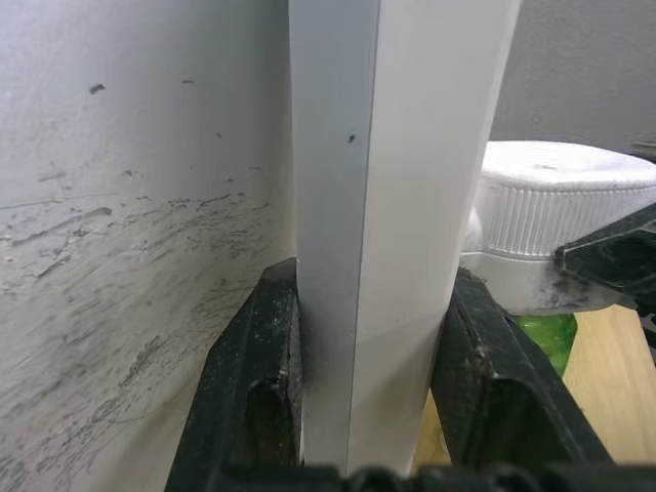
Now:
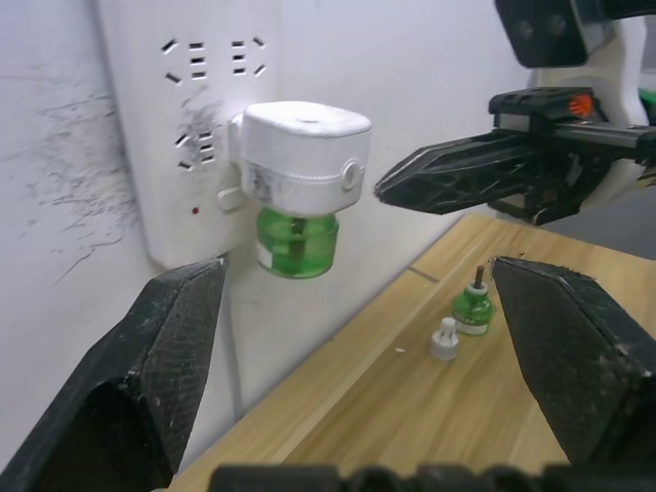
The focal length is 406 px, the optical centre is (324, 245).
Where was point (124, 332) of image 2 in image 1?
on the gripper
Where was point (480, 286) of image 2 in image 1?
hidden
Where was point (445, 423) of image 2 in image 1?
out of view
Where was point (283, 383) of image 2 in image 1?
out of view
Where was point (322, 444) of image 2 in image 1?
out of view
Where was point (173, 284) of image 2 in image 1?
on the gripper
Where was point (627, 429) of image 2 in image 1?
on the gripper
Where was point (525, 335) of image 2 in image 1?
on the gripper
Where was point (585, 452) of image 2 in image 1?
on the gripper
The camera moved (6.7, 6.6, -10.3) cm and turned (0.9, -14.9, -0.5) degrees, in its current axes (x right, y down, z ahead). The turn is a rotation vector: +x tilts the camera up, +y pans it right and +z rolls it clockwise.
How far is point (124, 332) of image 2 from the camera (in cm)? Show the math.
Match in image 1: it moves with the camera, so can't triangulate
Depth by eye ~ 6.7 cm
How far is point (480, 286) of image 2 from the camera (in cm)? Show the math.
Match in image 1: hidden, so can't triangulate
Depth by eye ~ 40.9 cm
